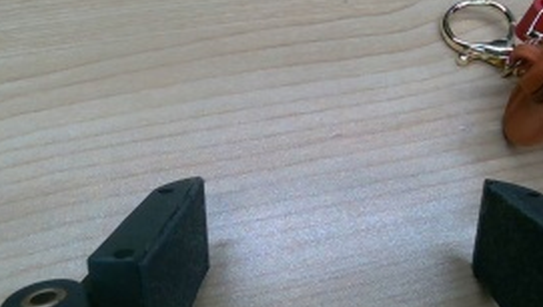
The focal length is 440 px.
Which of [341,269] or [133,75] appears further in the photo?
[133,75]

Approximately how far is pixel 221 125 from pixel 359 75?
0.150 ft

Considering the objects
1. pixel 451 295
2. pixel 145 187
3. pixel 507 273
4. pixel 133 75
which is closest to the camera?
pixel 507 273

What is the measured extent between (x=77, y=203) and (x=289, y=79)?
2.76 inches

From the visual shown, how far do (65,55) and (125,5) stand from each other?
1.13 inches

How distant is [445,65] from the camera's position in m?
0.137

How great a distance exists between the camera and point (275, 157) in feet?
0.396

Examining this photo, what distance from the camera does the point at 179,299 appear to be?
0.075 m

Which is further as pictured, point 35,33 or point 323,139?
point 35,33

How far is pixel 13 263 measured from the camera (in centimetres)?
10.7

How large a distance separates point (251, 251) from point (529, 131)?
3.03 inches

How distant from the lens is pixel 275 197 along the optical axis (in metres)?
0.114

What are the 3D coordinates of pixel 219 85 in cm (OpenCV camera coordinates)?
(-1.6, -2.1, 13.7)

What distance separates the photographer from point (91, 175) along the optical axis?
0.120 metres

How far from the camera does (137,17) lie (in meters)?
0.156

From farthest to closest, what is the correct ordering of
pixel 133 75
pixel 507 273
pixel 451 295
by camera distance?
pixel 133 75
pixel 451 295
pixel 507 273

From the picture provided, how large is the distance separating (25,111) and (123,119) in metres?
0.030

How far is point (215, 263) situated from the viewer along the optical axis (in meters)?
0.104

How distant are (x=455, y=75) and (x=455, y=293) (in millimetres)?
70

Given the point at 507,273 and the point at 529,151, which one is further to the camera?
the point at 529,151

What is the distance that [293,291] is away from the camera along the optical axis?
10.0 centimetres

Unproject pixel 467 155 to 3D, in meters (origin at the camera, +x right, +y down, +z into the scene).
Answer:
(0.055, 0.001, 0.118)

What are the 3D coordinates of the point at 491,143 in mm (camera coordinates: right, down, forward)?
(63, -3, 120)
